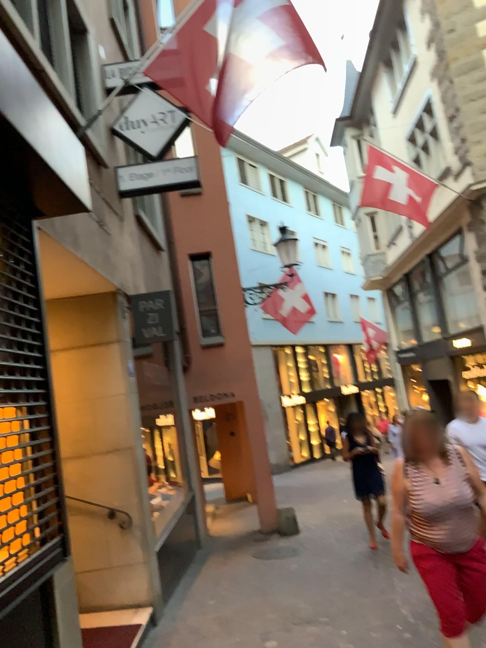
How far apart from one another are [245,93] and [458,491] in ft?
9.41

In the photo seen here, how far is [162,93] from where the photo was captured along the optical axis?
4457 millimetres

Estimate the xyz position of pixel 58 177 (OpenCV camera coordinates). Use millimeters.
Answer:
(-939, -715, 2775)

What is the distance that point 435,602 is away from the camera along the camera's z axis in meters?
3.01

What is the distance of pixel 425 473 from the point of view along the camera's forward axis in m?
3.09

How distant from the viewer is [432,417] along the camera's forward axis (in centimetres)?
315

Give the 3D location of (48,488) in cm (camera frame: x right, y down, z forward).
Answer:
(-99, 88, 277)

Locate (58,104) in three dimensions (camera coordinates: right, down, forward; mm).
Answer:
(-1015, -1179, 3000)

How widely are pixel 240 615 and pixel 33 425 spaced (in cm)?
292

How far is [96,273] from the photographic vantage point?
14.7 feet

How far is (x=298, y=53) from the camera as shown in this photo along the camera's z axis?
3.87 metres

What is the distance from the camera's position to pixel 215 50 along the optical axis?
432 cm

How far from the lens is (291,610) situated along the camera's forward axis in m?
4.58

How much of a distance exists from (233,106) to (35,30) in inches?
56.2

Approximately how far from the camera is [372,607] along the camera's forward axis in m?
4.37

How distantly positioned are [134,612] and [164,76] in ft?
14.1
